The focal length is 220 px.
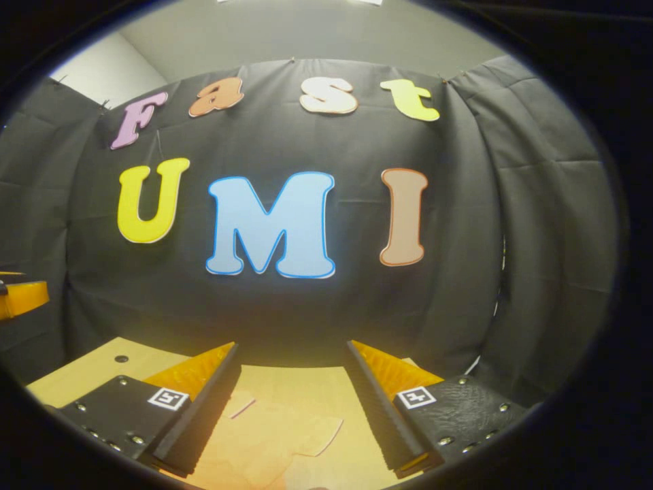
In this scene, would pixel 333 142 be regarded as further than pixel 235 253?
Yes

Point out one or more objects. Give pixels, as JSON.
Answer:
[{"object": "table", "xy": [82, 371]}]

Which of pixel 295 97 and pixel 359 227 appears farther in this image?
pixel 295 97

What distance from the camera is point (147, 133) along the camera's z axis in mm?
589

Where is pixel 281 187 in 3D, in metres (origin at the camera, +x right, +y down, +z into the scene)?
(-0.127, -0.193, 0.611)

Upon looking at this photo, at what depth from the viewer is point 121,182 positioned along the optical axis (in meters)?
0.53

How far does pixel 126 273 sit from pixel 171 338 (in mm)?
302

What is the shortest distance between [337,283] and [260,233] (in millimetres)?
262

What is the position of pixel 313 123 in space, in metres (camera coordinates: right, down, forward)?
(-0.028, -0.493, 0.671)

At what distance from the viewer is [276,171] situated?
62.2 centimetres

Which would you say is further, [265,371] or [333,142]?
[333,142]

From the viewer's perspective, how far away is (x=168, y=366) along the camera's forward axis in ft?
1.45

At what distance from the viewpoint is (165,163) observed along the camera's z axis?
1.921 ft

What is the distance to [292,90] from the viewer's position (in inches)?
27.40

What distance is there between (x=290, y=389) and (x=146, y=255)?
648 millimetres

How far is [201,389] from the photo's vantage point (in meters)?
0.07

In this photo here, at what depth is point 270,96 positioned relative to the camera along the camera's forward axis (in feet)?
2.23

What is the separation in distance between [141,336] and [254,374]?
17.48 inches
